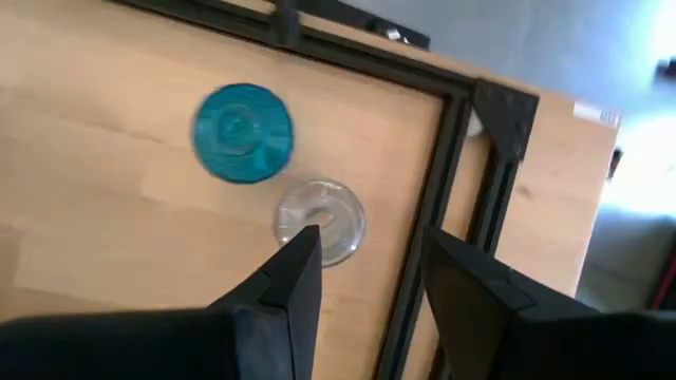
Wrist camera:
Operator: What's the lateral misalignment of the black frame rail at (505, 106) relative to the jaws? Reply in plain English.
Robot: With respect to the gripper tips, the lateral displacement of the black frame rail at (505, 106) is 13.7 cm to the right.
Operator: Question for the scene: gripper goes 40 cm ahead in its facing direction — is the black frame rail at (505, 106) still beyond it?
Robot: No
